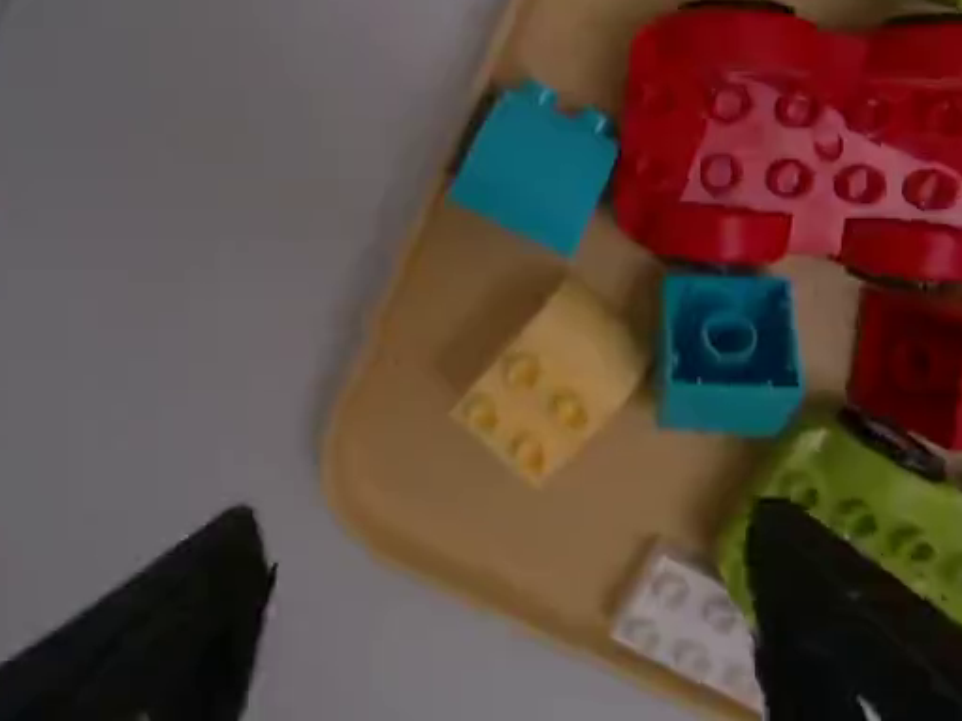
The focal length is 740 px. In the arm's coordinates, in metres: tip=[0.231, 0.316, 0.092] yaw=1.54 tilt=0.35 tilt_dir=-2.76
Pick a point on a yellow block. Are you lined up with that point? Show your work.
Yellow block: at (550, 384)
Where the gripper would land: (563, 355)
Offset right in the image ≈ -0.003 m
Offset up in the image ≈ -0.008 m
Image right, in the arm's axes = (cos(yaw), sin(yaw)) = (cos(1.54), sin(1.54)) = (0.031, 1.000)
Image up, in the arm's axes = (-sin(yaw), cos(yaw)) = (-1.000, 0.031)
Move = offset right × image right + offset up × image up = -0.003 × (0.031, 1.000) + (-0.008) × (-1.000, 0.031) = (0.008, -0.003) m
Target = tip + move = (0.231, 0.316) + (0.008, -0.003) = (0.239, 0.313) m
Distance to move = √(0.008² + (-0.003)²) = 0.009 m
Lined up (within 0.02 m)? 0.009 < 0.02, so yes
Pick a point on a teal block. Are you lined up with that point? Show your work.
Teal block: at (729, 354)
Where the gripper would land: (563, 355)
Offset right in the image ≈ 0.042 m
Offset up in the image ≈ 0.002 m
Image right, in the arm's axes = (cos(yaw), sin(yaw)) = (cos(1.54), sin(1.54)) = (0.031, 1.000)
Image up, in the arm's axes = (-sin(yaw), cos(yaw)) = (-1.000, 0.031)
Move = offset right × image right + offset up × image up = 0.042 × (0.031, 1.000) + 0.002 × (-1.000, 0.031) = (-0.001, 0.042) m
Target = tip + move = (0.231, 0.316) + (-0.001, 0.042) = (0.230, 0.358) m
Distance to move = √((-0.001)² + 0.042²) = 0.042 m
Lined up (within 0.02 m)? 0.042 ≥ 0.02, so no
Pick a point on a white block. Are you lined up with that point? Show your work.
White block: at (688, 629)
Where the gripper would land: (563, 355)
Offset right in the image ≈ 0.036 m
Offset up in the image ≈ -0.087 m
Image right, in the arm's axes = (cos(yaw), sin(yaw)) = (cos(1.54), sin(1.54)) = (0.031, 1.000)
Image up, in the arm's axes = (-sin(yaw), cos(yaw)) = (-1.000, 0.031)
Move = offset right × image right + offset up × image up = 0.036 × (0.031, 1.000) + (-0.087) × (-1.000, 0.031) = (0.088, 0.033) m
Target = tip + move = (0.231, 0.316) + (0.088, 0.033) = (0.319, 0.349) m
Distance to move = √(0.088² + 0.033²) = 0.094 m
Lined up (within 0.02 m)? 0.094 ≥ 0.02, so no
